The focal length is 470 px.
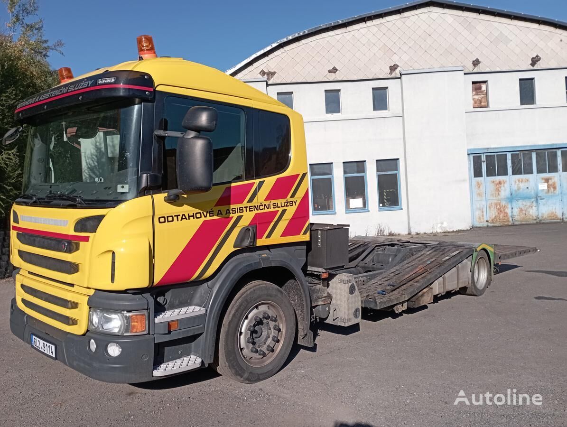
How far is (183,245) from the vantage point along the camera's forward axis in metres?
4.05

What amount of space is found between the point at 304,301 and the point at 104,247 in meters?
2.26

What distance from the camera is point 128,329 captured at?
12.0 feet

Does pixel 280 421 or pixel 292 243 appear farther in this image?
pixel 292 243

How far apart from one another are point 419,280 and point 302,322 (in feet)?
8.21

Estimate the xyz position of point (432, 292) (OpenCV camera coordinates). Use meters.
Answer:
(2.25, 1.19, 7.10)

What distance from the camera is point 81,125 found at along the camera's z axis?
416 cm

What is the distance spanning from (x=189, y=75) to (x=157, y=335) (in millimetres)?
2290

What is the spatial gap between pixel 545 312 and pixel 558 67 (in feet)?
51.2

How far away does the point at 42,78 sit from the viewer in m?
15.7

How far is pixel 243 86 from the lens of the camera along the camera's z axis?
485cm

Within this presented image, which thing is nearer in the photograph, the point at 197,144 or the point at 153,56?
the point at 197,144

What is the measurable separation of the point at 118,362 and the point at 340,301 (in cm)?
264

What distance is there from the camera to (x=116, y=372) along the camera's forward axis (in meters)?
3.64

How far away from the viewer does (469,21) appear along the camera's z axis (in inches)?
763

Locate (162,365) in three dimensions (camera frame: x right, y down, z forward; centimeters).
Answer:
(-99, 125, 389)

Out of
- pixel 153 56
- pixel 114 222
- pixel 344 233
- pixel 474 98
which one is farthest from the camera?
pixel 474 98

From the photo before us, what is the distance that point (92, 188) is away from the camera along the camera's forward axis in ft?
12.9

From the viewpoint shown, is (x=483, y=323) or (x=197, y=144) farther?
(x=483, y=323)

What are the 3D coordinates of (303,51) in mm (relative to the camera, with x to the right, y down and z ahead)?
(812, -6468, 18812)

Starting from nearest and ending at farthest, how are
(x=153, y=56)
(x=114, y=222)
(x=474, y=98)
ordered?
(x=114, y=222) < (x=153, y=56) < (x=474, y=98)

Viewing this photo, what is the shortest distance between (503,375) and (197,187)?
3.54 meters

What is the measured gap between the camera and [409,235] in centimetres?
1814
